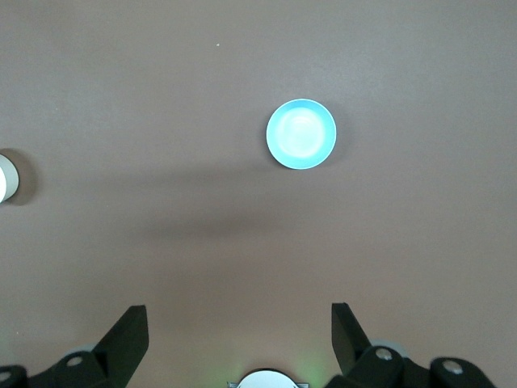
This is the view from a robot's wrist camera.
Along the tool axis, the blue bowl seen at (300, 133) sits beyond the tool tip by 42.1 cm.
The side offset from the fingertips to the blue bowl works out to 8.8 cm to the right.
To line up on the blue bowl, the camera view shows the gripper should go up.
